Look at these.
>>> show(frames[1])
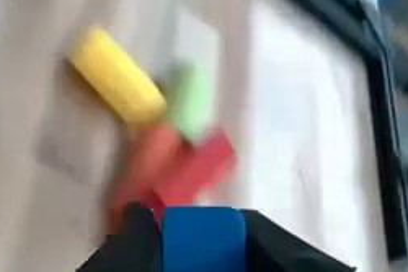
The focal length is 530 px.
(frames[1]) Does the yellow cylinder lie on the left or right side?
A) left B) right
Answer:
A
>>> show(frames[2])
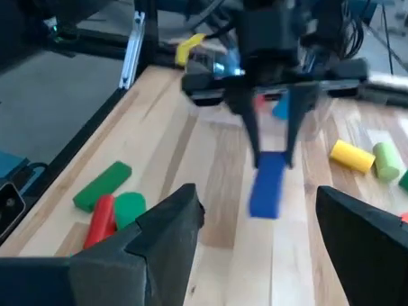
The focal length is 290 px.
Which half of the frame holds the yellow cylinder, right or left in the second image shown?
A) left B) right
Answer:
B
